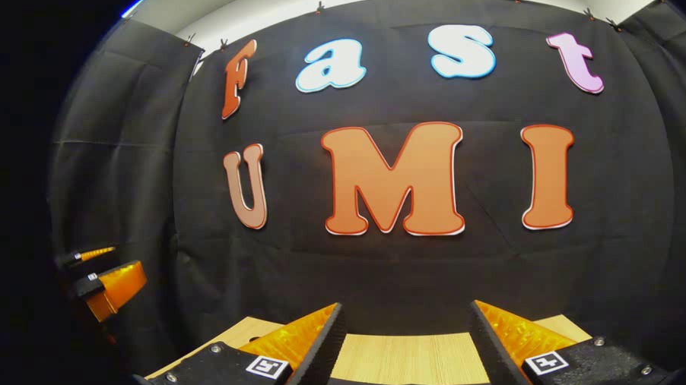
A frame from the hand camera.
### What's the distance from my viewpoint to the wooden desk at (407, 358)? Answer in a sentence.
I'd estimate 45.8 cm.

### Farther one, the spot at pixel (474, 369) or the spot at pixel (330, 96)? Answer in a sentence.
That's the spot at pixel (330, 96).

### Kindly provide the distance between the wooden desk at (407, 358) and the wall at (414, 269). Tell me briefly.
Roughly 27.9 cm.

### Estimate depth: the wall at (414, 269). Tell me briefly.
Roughly 54.1 cm from the viewpoint.

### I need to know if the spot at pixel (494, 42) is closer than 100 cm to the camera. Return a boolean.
true

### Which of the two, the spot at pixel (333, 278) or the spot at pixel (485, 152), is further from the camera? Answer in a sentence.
That's the spot at pixel (333, 278).

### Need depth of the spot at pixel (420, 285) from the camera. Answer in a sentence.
I'd estimate 54.1 cm.

